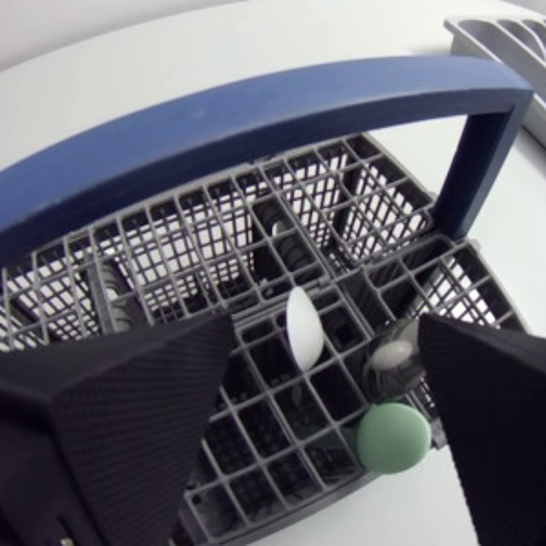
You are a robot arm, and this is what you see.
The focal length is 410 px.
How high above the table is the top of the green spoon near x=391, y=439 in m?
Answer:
0.143
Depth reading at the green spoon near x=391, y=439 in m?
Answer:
0.112
